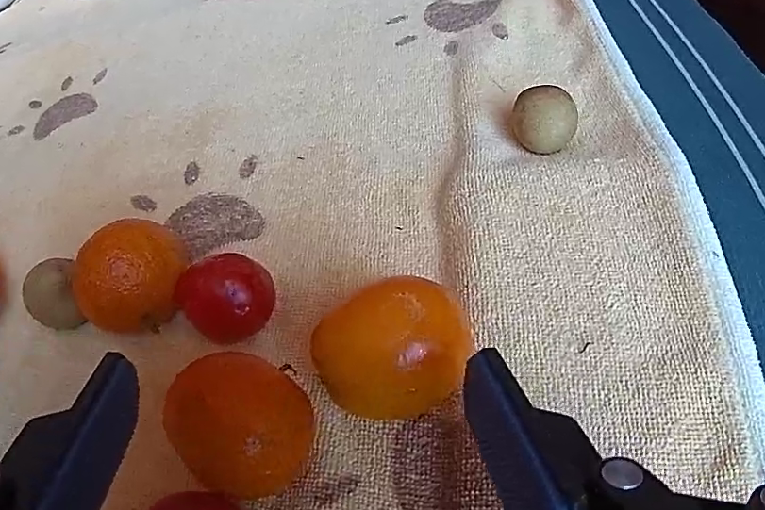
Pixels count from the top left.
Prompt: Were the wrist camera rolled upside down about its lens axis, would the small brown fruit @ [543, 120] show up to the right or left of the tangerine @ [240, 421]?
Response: Left

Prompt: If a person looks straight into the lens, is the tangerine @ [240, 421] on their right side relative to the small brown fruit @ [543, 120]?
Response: Yes

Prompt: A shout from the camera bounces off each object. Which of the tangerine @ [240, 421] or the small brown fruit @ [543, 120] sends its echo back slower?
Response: The small brown fruit

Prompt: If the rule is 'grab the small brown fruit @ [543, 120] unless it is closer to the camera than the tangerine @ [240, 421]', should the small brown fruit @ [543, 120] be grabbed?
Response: Yes

